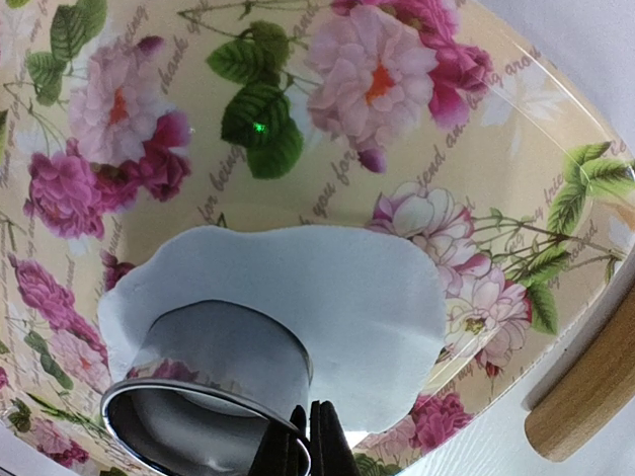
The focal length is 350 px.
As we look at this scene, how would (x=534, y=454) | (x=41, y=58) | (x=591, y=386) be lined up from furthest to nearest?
(x=534, y=454), (x=591, y=386), (x=41, y=58)

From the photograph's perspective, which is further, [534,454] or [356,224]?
[534,454]

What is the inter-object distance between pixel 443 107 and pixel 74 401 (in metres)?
0.20

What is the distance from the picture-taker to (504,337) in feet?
0.34

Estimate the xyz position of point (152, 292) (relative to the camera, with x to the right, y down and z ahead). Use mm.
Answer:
(-48, 16, 93)

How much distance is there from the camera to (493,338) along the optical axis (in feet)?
0.35

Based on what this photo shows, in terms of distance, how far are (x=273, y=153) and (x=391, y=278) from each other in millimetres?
43

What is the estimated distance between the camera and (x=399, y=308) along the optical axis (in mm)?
91

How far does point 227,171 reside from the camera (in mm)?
83

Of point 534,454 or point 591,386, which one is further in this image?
point 534,454

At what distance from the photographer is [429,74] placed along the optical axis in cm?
7.2

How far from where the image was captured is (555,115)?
0.07 metres

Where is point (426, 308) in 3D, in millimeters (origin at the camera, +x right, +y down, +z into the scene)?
(30, 19, 90)

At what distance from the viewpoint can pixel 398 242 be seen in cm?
8.5

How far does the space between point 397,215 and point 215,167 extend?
0.05 m

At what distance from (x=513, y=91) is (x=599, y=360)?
0.10 m

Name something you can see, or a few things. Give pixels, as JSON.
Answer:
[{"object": "metal ring cutter", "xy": [221, 371]}]

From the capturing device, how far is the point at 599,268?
81 mm
